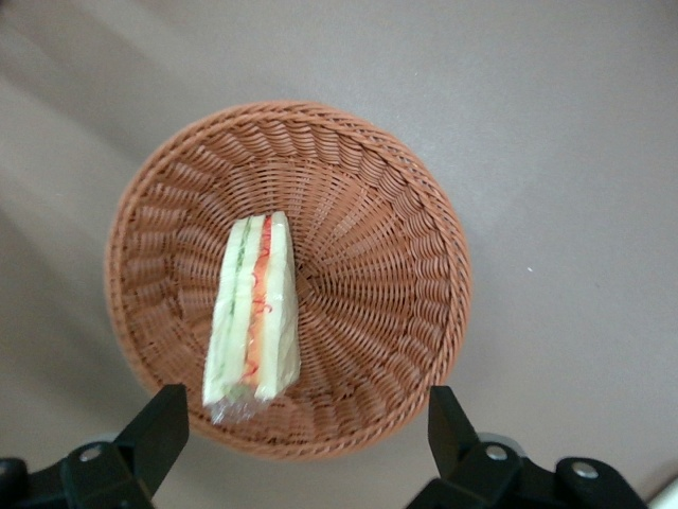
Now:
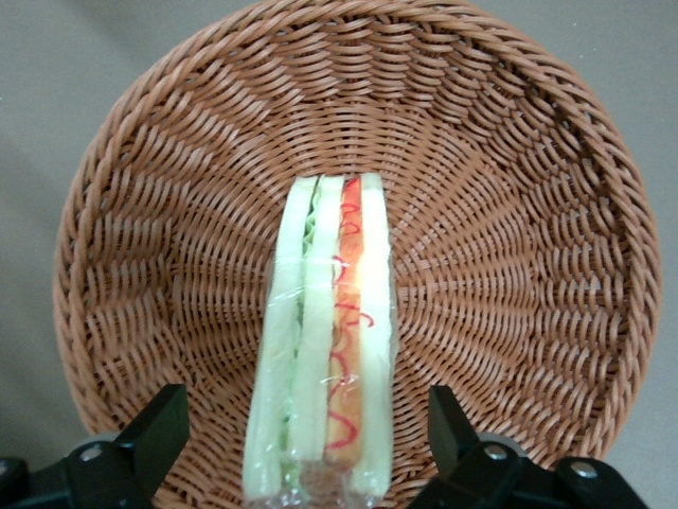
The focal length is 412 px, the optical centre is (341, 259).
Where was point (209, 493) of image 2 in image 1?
hidden
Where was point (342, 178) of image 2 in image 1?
[263, 216]
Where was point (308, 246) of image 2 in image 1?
[239, 268]
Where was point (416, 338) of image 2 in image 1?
[332, 309]
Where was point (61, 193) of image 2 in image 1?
[104, 246]
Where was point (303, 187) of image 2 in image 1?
[239, 227]
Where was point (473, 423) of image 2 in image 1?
[384, 359]
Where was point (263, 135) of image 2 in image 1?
[214, 192]
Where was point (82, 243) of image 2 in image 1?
[118, 281]
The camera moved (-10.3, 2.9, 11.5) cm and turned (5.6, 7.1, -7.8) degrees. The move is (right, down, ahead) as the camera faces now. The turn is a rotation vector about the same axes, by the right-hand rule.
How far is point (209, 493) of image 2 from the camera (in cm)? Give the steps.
In image 1: hidden, so can't triangulate
Estimated depth ~ 21.8 cm
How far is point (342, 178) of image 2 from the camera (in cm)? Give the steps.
In image 1: (263, 216)
Lens distortion: small
Corrected for the turn = (263, 216) rotated by (-5.6, -7.1, 7.8) degrees = (213, 242)
Shift in x = 213 - 342 = -129 px
Pixels from centre = 213 - 341 = -128 px
Depth = (focal length * move right - pixels from centre * move ahead) / shift = (412 * (-10.3) - (-128) * 11.5) / (-129) = (-4243.6 - (-1472)) / (-129) = -2771.6 / (-129) = 21.5 cm
